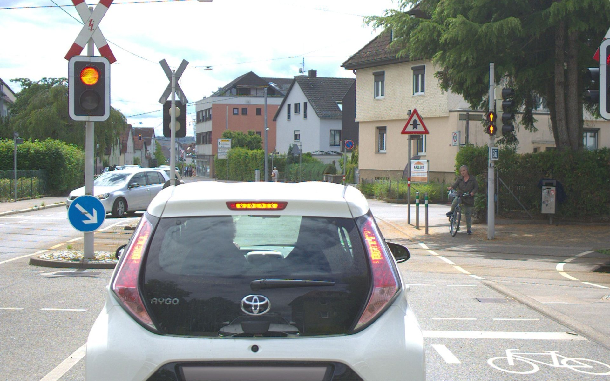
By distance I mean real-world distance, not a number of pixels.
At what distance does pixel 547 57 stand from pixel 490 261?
31.2 ft

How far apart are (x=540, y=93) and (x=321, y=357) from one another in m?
26.4

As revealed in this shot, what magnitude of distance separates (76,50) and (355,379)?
1287cm

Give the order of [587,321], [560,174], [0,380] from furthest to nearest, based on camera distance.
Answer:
1. [560,174]
2. [587,321]
3. [0,380]

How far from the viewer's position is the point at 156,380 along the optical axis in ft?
16.1

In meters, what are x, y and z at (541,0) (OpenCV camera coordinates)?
(5.90, -4.59, 26.94)

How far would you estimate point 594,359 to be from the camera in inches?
366

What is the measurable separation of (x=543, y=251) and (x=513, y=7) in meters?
6.27

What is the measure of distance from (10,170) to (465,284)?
4121cm

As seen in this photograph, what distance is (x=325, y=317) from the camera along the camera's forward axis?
4.99 m

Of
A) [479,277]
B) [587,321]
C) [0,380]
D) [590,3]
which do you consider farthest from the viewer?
[590,3]

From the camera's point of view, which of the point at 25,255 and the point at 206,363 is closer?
the point at 206,363

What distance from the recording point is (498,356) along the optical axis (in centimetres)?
939

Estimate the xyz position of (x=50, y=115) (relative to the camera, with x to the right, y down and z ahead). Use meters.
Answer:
(-16.44, -4.62, 71.04)

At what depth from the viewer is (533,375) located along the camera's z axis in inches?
334

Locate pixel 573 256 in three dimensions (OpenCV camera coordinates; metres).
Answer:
(5.54, 1.41, 22.30)

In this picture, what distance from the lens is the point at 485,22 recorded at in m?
25.7

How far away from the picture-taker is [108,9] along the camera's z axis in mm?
17265

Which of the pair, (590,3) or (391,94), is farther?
(391,94)

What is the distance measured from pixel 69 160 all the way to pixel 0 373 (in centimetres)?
4791

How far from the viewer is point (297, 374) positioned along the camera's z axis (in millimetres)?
4801

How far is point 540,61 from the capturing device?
93.6 feet

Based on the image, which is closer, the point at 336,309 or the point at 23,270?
the point at 336,309
